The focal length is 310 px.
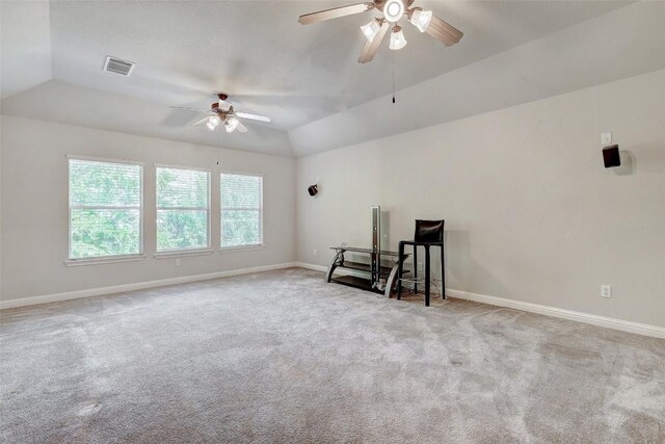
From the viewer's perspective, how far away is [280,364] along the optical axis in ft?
8.32

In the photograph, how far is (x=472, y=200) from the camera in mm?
4371

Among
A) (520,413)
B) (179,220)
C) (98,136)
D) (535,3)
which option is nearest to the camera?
(520,413)

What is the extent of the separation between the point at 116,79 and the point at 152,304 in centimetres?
300

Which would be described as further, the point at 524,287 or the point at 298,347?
the point at 524,287

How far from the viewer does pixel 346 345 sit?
289cm

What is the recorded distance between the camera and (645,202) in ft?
10.2

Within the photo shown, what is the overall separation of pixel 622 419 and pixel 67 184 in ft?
21.3

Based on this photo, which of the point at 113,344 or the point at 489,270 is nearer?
the point at 113,344

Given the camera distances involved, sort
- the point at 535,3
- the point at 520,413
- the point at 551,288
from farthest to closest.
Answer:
the point at 551,288, the point at 535,3, the point at 520,413

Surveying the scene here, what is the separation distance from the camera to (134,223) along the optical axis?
16.9 feet

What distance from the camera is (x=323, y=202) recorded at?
6.71m

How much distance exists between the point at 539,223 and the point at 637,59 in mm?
1817

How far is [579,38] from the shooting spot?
2949 mm

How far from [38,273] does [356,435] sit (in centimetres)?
506

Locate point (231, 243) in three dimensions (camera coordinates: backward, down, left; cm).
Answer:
(-638, 45, 211)

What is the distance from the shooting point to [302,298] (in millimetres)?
4523

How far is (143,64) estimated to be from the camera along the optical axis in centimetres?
351

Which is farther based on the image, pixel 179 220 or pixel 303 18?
pixel 179 220

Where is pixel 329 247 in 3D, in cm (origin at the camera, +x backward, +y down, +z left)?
(-647, 55, 5)

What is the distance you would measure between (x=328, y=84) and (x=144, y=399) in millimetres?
3867

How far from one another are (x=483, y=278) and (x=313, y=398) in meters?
3.18

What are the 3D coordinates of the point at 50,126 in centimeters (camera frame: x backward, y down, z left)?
(-439, -137, 404)
